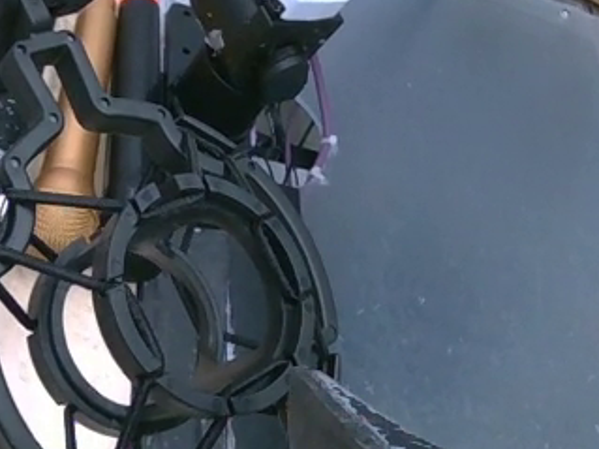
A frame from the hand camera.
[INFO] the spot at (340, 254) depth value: 0.619m
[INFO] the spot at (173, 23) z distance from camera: 0.645m
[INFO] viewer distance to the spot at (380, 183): 0.680m
